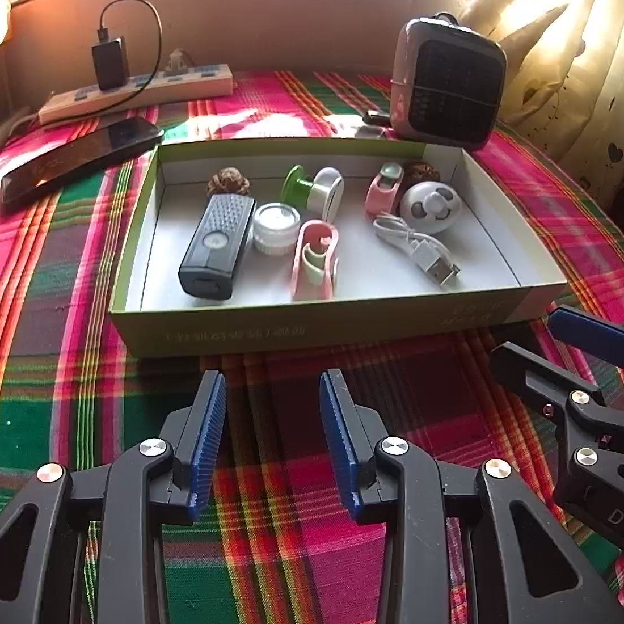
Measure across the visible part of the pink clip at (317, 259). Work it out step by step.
Physical span: about 2.2 cm
Edge pixels: (294, 257), (337, 261)
Span in pixels = sqrt((337 - 294)^2 + (261 - 257)^2) = 43 px
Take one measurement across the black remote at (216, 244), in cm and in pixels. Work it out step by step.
Physical span: about 2.7 cm
Edge pixels: (192, 238), (242, 251)
Span in pixels = sqrt((242 - 192)^2 + (251 - 238)^2) = 52 px
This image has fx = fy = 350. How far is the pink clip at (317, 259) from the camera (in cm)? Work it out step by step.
Distance from the camera = focal length * physical span / span in pixels = 350 * 2.2 / 43 = 17.9 cm
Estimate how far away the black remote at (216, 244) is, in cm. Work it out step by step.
Distance from the camera = focal length * physical span / span in pixels = 350 * 2.7 / 52 = 18.2 cm
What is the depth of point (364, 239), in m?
0.21
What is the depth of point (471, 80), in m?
0.25
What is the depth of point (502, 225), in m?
0.21
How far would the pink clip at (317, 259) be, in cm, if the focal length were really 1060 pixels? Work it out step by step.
Distance from the camera = focal length * physical span / span in pixels = 1060 * 2.2 / 43 = 54.2 cm
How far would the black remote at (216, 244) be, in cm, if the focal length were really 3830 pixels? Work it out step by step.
Distance from the camera = focal length * physical span / span in pixels = 3830 * 2.7 / 52 = 198.9 cm
